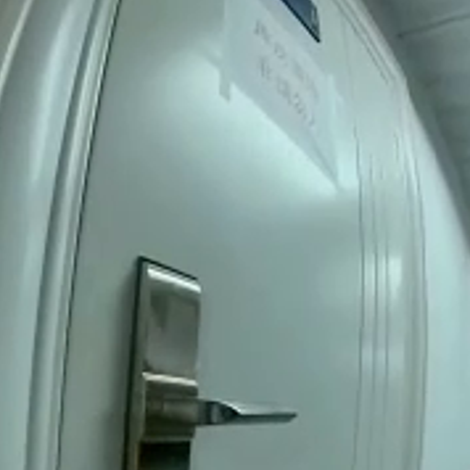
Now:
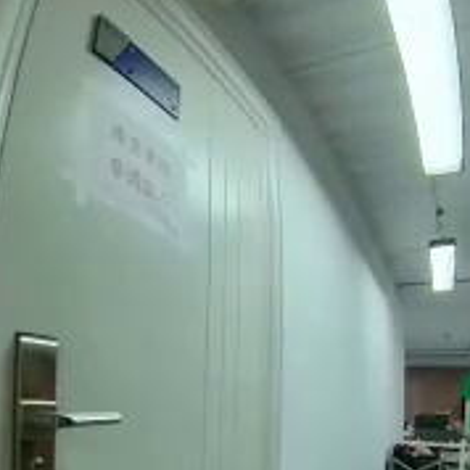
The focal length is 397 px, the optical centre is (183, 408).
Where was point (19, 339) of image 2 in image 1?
[143, 270]
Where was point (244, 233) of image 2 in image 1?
[387, 193]
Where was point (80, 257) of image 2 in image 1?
[227, 167]
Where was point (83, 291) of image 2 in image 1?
[231, 216]
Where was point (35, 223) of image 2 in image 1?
[168, 102]
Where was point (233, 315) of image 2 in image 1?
[383, 290]
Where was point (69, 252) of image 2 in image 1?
[214, 155]
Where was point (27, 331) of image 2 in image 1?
[157, 260]
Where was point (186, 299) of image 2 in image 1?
[342, 258]
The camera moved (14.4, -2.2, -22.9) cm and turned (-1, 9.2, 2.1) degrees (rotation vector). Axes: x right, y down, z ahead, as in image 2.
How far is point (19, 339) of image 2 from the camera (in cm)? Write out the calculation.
Match in image 1: (143, 270)
Lens distortion: too large to triangulate
Depth ≈ 53.7 cm
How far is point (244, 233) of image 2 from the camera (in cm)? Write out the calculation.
Match in image 1: (387, 193)
Lens distortion: too large to triangulate
Depth ≈ 107.3 cm
